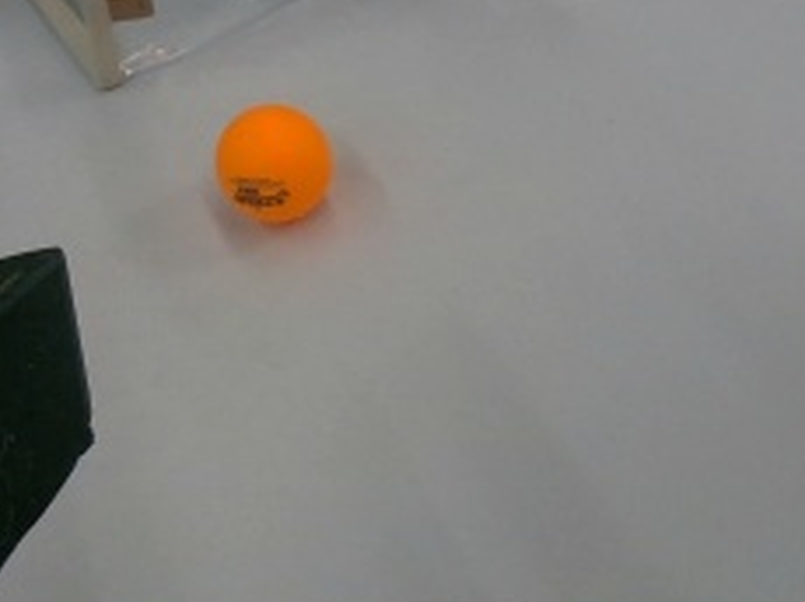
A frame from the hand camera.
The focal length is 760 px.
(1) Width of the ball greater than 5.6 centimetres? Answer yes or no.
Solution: no
